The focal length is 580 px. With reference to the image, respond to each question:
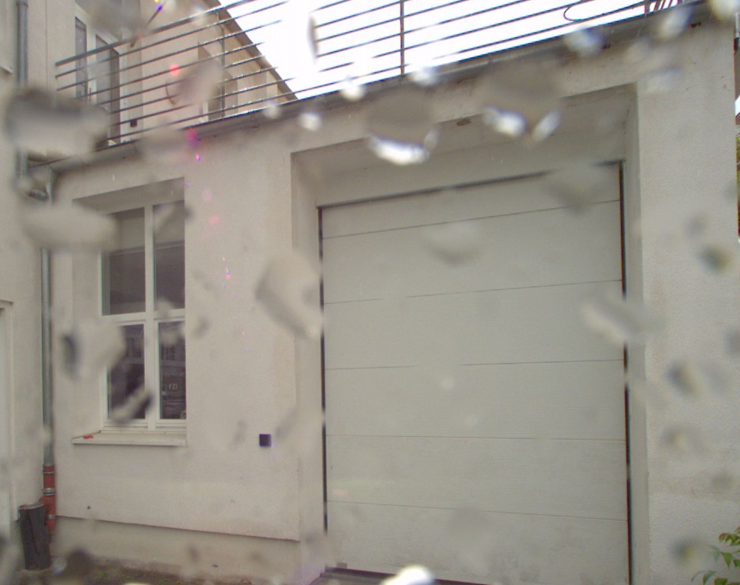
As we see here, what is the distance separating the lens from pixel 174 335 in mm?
6033

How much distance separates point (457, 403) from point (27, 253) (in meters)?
4.43

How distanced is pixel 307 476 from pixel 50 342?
2.96m

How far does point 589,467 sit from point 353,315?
2.31m

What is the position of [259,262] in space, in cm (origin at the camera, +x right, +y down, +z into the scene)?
(-96, -26, 505)

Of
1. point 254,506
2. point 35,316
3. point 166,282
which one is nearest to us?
point 254,506

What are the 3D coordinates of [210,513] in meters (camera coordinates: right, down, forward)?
(-1.37, 1.87, 4.69)

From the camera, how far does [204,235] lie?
5.24 meters

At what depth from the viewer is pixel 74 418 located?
5.33 m

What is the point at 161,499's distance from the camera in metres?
4.95

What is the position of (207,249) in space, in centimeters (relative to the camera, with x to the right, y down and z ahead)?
(-147, -40, 517)

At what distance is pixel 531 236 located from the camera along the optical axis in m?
5.28

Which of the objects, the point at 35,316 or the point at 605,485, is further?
the point at 35,316

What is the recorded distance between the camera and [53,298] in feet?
18.3

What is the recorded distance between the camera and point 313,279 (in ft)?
18.1

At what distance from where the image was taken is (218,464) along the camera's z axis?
4883 millimetres

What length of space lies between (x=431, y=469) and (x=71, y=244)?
4150 mm

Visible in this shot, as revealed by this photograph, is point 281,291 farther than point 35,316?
No

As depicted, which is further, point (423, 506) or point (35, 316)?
point (35, 316)

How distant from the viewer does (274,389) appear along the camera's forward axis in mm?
4831

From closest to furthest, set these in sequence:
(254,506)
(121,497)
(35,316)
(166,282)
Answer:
(254,506) → (121,497) → (35,316) → (166,282)

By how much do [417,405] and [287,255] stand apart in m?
1.73

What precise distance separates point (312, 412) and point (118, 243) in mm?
2981
